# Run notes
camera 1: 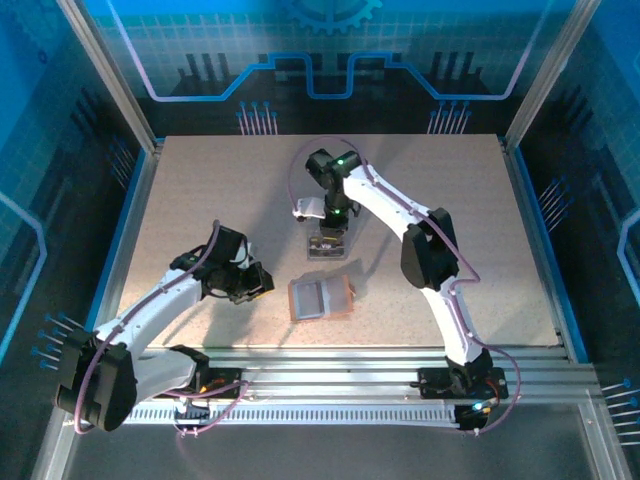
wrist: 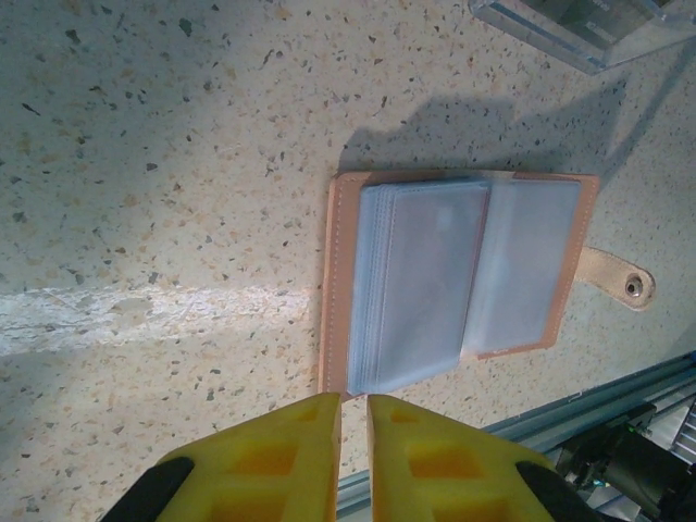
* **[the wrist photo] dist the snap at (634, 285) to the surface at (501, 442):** 0.19 m
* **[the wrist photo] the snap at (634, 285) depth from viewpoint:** 0.22 m
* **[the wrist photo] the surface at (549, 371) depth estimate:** 0.32 m
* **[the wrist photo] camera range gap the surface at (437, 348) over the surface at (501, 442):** 0.13 m
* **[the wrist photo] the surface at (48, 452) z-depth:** 0.13 m
